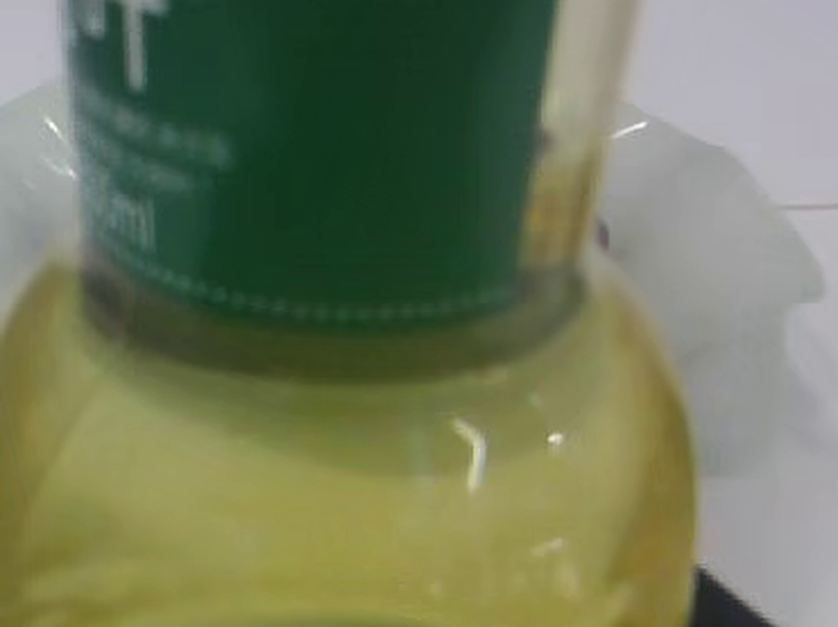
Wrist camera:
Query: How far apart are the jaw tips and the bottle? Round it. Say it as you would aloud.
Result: twelve centimetres
